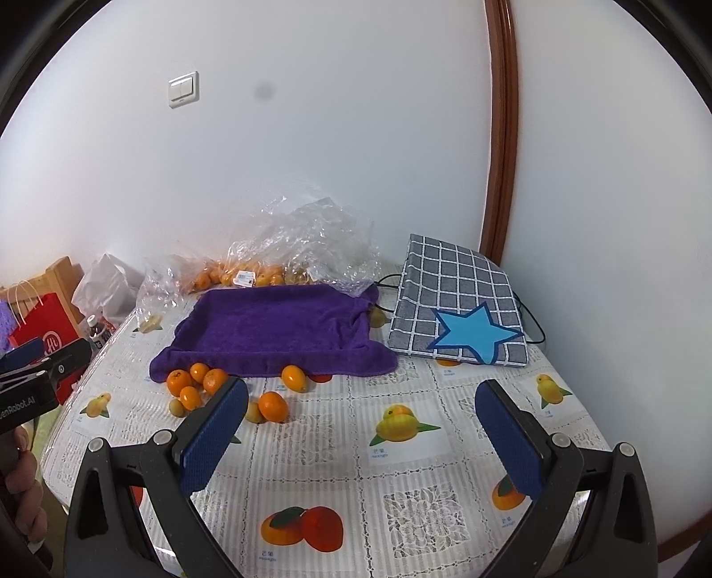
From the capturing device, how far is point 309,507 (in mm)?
219

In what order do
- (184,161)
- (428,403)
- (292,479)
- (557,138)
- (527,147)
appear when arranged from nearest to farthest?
(292,479) < (428,403) < (557,138) < (527,147) < (184,161)

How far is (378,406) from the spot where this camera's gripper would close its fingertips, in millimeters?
236

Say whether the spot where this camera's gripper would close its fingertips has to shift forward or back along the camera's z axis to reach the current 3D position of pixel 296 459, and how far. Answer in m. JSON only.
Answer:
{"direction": "forward", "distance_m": 0.137}

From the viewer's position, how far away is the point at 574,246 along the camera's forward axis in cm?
41.3

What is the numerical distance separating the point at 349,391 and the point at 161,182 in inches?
28.43

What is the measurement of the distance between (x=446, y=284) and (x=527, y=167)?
0.37 m

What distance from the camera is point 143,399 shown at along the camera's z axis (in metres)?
0.31

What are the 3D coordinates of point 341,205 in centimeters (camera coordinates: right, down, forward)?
(-5.1, -24.0, 65.0)

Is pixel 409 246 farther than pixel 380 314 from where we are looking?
Yes

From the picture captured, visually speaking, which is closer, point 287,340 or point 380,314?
point 287,340

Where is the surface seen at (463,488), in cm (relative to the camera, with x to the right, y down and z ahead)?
(11.1, 20.3, 23.2)

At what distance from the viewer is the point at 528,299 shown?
586 mm

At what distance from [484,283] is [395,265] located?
10.51 inches

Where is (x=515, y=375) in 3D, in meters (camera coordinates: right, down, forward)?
(0.245, 0.116, 0.373)

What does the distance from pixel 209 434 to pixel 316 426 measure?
10.45 inches

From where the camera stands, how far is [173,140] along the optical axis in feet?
1.61

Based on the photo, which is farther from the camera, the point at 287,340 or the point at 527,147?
the point at 527,147

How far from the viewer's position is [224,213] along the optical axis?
24.48 inches

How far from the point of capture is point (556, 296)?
18.96 inches

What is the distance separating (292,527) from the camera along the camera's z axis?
0.20 meters

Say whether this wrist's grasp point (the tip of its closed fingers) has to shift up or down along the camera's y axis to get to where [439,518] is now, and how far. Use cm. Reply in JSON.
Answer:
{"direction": "down", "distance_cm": 18.5}

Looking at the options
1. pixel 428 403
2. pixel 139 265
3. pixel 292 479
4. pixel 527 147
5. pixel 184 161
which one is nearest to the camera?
pixel 292 479

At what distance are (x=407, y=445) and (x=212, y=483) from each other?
234 millimetres

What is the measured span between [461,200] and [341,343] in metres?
0.50

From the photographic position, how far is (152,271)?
529mm

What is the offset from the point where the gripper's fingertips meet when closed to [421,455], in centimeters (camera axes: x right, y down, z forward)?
(6.7, 14.0, 14.4)
